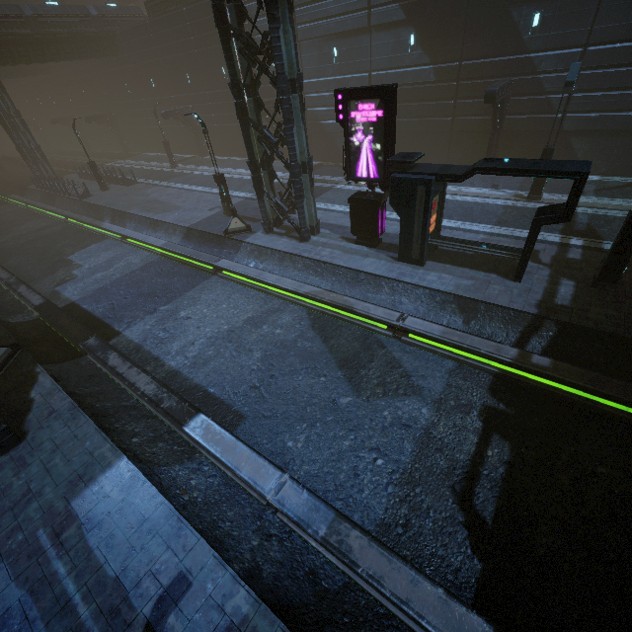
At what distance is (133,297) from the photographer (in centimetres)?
1575

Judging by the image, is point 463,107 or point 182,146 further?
point 182,146

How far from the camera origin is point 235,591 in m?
5.48

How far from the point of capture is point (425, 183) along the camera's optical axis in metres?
10.9

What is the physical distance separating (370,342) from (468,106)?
1801 cm

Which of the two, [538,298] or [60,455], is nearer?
[60,455]

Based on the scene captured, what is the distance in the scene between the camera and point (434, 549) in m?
6.49

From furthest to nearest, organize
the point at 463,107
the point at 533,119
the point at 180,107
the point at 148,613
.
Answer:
the point at 180,107, the point at 463,107, the point at 533,119, the point at 148,613

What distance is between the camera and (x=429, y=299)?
1177cm

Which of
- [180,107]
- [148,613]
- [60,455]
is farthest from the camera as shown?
[180,107]

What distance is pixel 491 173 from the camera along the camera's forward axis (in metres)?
9.89

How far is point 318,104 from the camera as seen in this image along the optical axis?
83.0 feet

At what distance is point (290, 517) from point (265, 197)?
14.2 metres

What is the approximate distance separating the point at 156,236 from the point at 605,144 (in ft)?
89.0

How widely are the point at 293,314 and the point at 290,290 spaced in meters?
1.05

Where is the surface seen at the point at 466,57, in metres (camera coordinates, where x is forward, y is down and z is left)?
(18.67, -15.26, -8.90)

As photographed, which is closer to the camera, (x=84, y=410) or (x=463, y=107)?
(x=84, y=410)

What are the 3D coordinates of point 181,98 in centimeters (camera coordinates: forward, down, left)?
(3375, -2326, 1440)

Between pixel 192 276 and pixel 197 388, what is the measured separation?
7.99 m

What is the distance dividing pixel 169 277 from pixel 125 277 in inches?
108

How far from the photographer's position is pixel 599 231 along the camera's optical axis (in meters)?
13.4

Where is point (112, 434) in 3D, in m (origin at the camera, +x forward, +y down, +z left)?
(8.58, 3.23, 5.54)

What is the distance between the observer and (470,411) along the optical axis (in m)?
8.80
